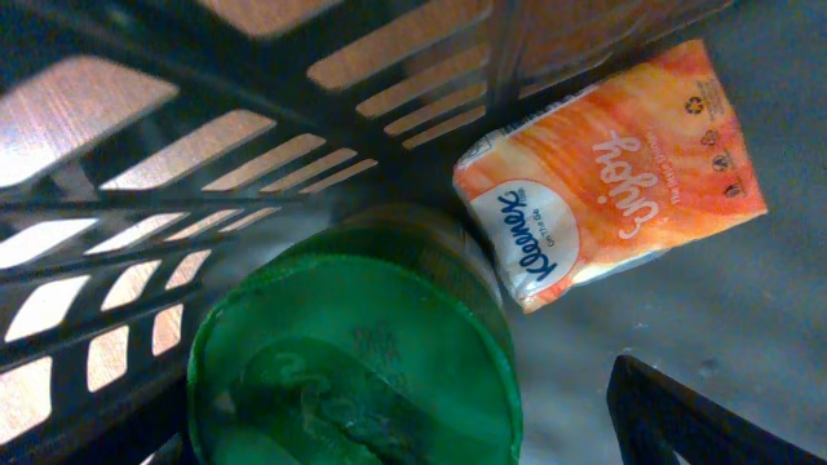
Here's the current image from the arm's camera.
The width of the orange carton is 5 cm.
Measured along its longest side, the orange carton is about 7 cm.
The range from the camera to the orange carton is 12 cm.
